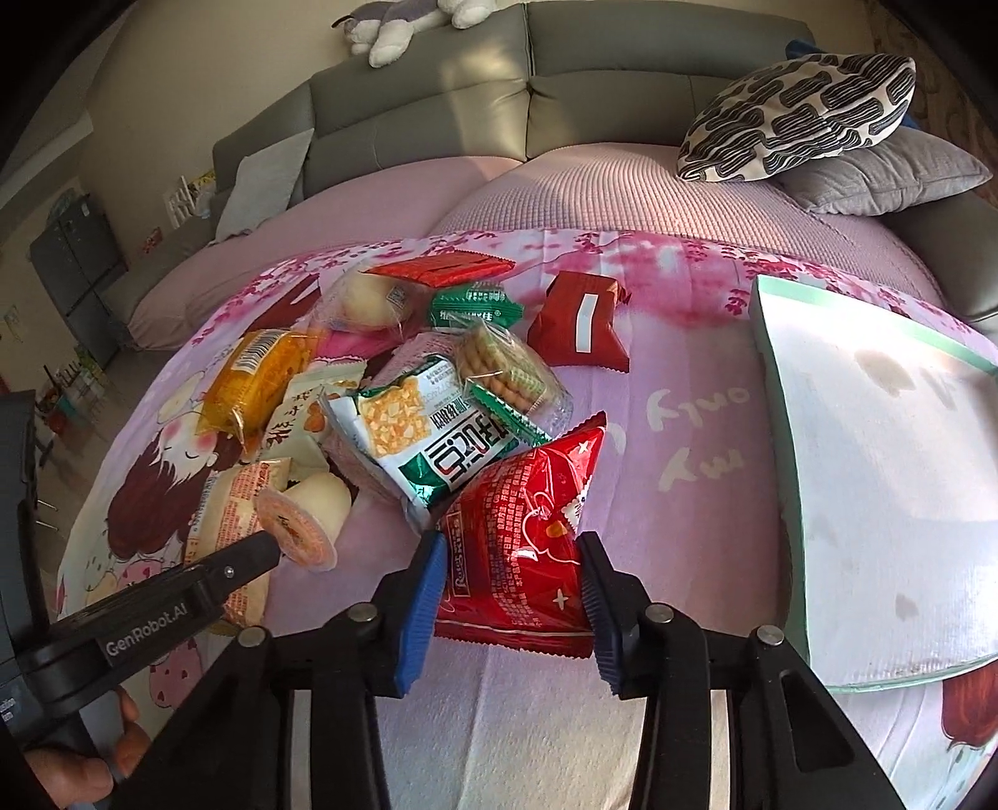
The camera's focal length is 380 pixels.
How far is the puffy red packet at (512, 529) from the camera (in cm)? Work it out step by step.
True size ≈ 4.6 cm
Endpoints: (438, 525), (577, 534)
Size in pixels = sqrt((577 - 438)^2 + (534 - 525)^2) = 139 px
Depth = focal length * true size / size in pixels = 380 * 4.6 / 139 = 12.6 cm
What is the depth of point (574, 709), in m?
0.109
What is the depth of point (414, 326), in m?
0.253
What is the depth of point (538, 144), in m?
0.729
